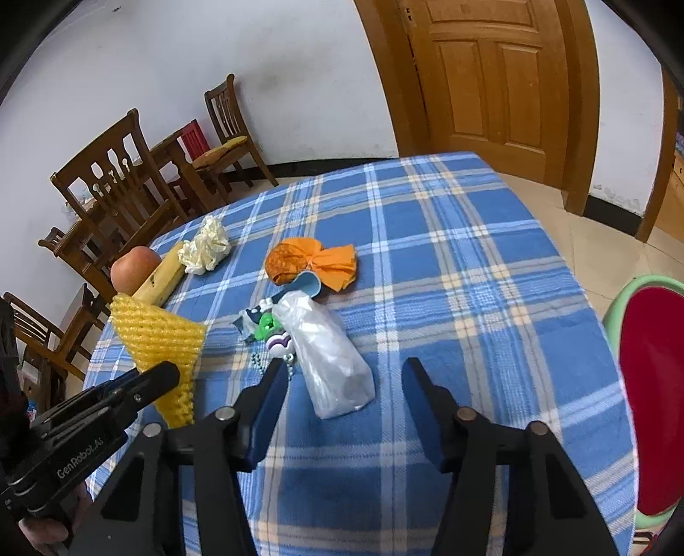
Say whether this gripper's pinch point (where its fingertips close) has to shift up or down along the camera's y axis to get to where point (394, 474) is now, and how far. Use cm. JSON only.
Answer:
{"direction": "down", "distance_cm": 4.8}

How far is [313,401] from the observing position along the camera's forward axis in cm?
12.4

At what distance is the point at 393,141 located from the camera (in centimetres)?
115.8

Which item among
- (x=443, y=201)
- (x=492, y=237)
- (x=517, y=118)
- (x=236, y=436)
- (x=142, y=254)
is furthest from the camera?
(x=517, y=118)

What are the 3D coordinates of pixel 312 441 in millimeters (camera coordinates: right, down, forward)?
(-16, 77, 126)

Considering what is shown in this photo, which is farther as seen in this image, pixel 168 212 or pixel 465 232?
pixel 168 212

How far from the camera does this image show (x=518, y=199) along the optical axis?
198mm

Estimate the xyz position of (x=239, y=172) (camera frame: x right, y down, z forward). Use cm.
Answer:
(-82.8, -100.6, 182.3)

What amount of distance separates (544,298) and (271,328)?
0.178m

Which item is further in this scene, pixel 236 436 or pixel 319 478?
pixel 319 478

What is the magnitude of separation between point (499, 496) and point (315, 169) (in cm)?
180.3

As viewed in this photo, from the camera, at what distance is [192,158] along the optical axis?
5.746ft

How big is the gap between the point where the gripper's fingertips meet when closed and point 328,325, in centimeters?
2.4

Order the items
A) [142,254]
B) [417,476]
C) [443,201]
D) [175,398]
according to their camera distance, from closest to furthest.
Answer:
[417,476] < [175,398] < [443,201] < [142,254]

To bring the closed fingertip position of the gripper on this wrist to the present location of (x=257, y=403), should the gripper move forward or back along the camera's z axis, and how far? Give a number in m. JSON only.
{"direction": "back", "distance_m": 0.047}

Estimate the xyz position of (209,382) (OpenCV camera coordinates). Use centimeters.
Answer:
(-9.8, 6.3, 16.8)

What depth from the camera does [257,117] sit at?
140.0cm

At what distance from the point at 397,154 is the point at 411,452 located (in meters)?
1.402

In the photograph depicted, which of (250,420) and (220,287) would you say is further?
(220,287)

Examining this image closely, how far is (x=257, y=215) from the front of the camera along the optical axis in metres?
0.303

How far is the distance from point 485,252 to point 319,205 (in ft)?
0.583

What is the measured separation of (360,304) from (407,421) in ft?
0.270

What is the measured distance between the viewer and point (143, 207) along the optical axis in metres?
0.790

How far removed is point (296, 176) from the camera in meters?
1.737

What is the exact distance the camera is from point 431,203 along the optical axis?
8.78 inches

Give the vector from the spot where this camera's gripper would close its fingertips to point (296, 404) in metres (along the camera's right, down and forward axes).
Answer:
(-0.028, 0.026, 0.013)

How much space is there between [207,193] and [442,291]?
4.565 ft
